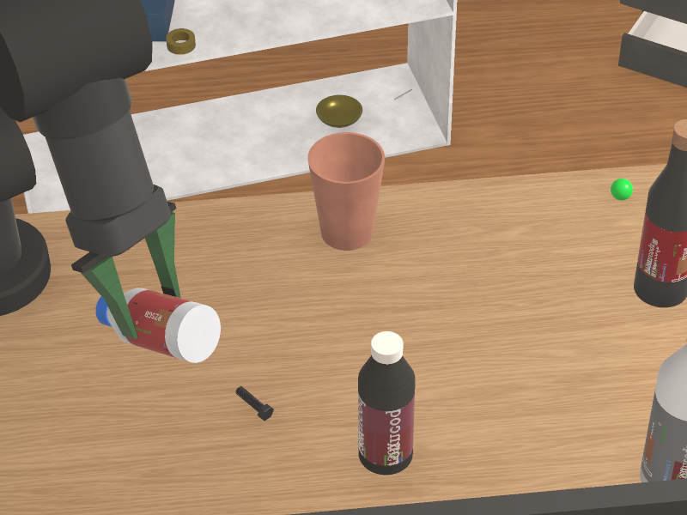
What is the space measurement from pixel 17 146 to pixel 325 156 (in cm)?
34.8

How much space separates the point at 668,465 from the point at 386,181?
168.4 centimetres

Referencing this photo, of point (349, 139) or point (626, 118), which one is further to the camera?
point (626, 118)

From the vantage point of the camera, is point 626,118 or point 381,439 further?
point 626,118

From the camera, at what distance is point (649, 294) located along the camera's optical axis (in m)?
1.85

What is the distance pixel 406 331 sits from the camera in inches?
72.24

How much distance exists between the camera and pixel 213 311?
4.650 feet

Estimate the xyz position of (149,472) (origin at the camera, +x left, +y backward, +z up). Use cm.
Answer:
(19.4, -170.3, -21.5)

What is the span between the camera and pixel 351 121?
11.062 ft

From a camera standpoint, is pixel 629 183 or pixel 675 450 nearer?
pixel 675 450

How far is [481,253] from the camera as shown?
1.92 m

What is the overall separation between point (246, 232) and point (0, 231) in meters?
0.29

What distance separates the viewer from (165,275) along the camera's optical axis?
1446 mm

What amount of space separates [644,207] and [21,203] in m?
1.58

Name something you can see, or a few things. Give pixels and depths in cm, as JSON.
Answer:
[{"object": "bottle", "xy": [386, 407], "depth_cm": 162.4}]

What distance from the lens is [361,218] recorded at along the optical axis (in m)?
1.89

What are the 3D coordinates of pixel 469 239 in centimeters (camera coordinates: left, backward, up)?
(-14.3, -193.5, 2.1)

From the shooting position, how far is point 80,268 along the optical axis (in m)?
1.37
